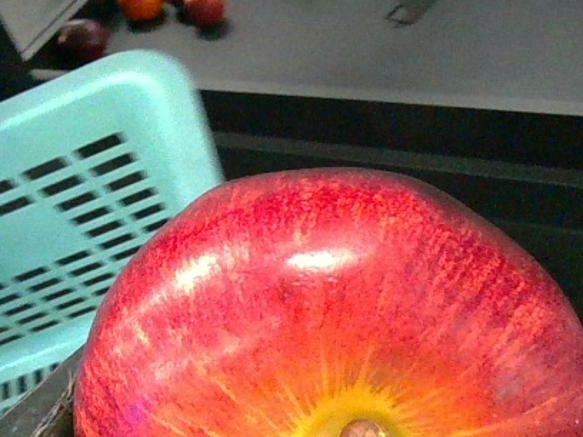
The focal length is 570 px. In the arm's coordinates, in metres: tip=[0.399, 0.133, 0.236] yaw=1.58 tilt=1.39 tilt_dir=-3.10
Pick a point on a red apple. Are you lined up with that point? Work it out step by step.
Red apple: at (336, 374)
Spot straight below the gripper: (323, 364)
Offset right in the image ≈ 0.003 m
Offset up in the image ≈ -0.022 m
Image right, in the arm's axes = (cos(yaw), sin(yaw)) = (cos(1.58), sin(1.58)) = (-0.009, 1.000)
Image up, in the arm's axes = (-sin(yaw), cos(yaw)) = (-1.000, -0.009)
Move = offset right × image right + offset up × image up = 0.003 × (-0.009, 1.000) + (-0.022) × (-1.000, -0.009) = (0.022, 0.003) m
Goal = tip + move = (0.399, 0.133) + (0.022, 0.003) = (0.421, 0.136) m
Distance to move = √(0.022² + 0.003²) = 0.022 m
Lined up (within 0.02 m)? 0.022 ≥ 0.02, so no
